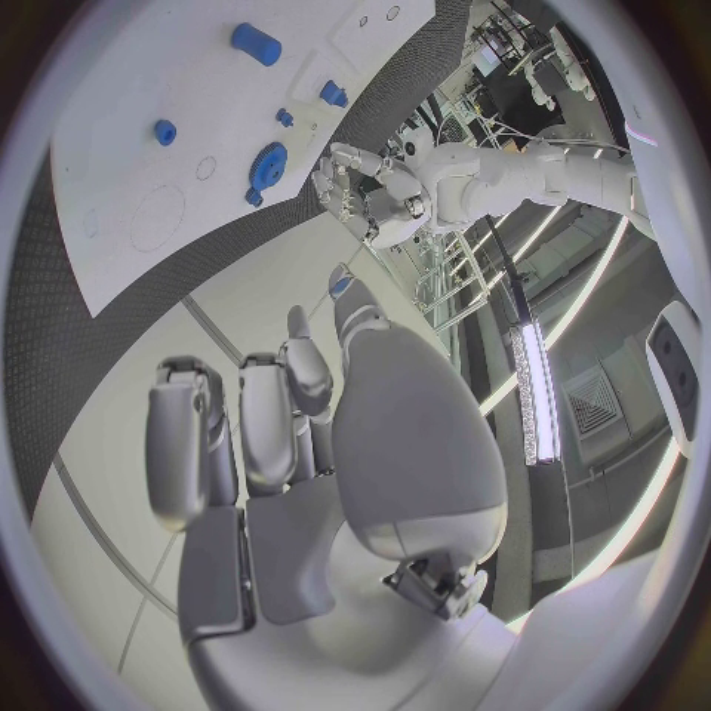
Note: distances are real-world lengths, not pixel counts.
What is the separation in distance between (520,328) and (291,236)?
1.14 metres

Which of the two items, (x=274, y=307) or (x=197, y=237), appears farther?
(x=274, y=307)

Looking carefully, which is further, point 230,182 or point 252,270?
point 252,270

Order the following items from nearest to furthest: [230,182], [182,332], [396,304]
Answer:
[230,182] → [182,332] → [396,304]

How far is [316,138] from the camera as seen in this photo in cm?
25.8

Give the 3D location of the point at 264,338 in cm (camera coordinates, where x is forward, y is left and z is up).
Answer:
(105.9, 47.1, 7.2)

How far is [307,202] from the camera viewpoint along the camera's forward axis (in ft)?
1.53

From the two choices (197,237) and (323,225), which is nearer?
(197,237)

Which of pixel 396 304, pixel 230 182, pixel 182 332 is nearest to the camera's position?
pixel 230 182

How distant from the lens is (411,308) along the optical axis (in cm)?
124.4

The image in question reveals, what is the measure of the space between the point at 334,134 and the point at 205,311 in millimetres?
1026

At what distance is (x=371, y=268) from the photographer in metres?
1.18

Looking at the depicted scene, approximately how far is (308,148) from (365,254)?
3.031 feet

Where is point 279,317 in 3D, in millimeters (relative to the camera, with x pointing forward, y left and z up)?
(1073, 388, 165)

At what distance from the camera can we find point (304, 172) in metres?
0.33

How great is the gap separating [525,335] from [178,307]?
1552mm

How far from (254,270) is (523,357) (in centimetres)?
125.5

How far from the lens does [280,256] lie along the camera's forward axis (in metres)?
1.04

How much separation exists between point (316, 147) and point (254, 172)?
0.15m

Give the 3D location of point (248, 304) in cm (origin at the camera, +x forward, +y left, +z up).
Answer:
(101.6, 55.8, 22.4)

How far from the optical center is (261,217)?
329 millimetres

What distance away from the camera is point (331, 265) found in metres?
1.13

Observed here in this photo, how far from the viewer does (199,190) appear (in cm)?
15.5
